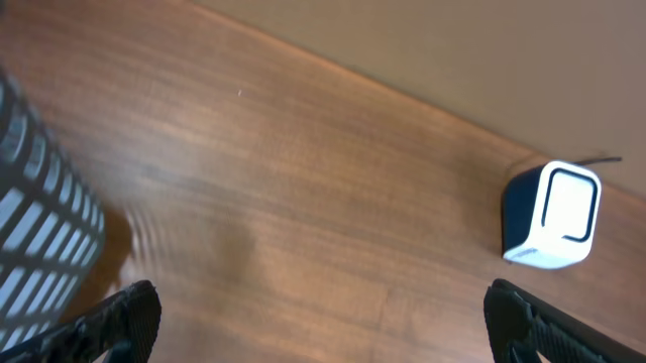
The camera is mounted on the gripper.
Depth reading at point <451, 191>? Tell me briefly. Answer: Maybe 17.9in.
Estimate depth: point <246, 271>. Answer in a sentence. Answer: That's 13.9in.
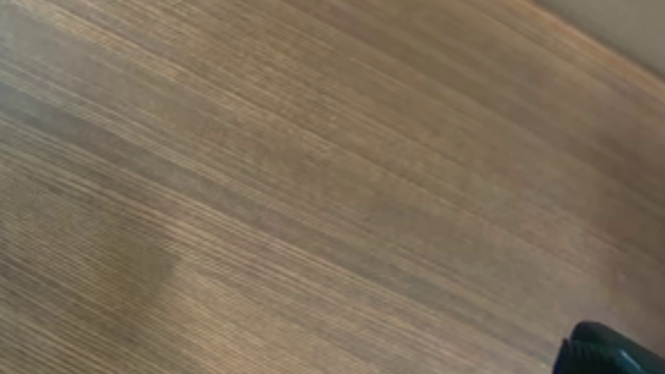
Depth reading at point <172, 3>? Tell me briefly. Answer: Maybe 16.5in.
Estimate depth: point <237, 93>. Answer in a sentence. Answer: That's 16.7in.
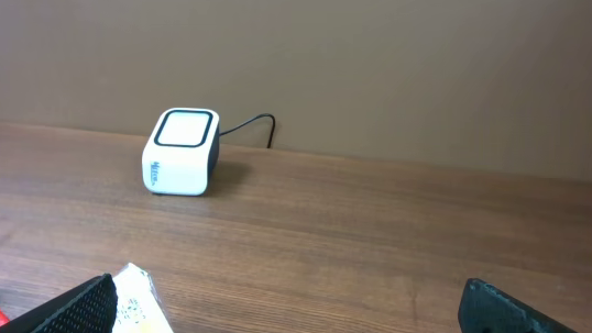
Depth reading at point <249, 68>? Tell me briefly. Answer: Maybe 23.2in.
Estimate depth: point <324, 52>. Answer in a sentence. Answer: That's 22.1in.
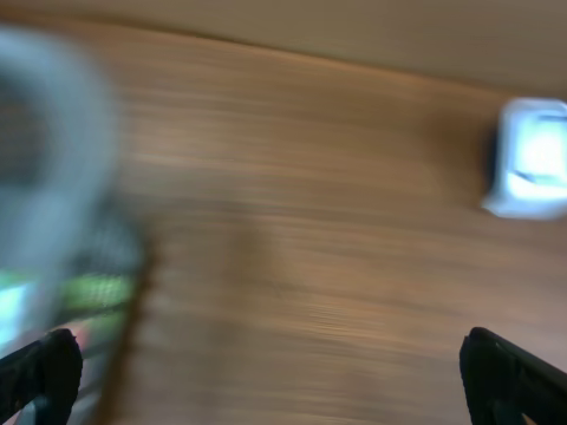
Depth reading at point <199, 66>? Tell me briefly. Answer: Maybe 21.4in.
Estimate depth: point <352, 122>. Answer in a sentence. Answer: That's 21.0in.
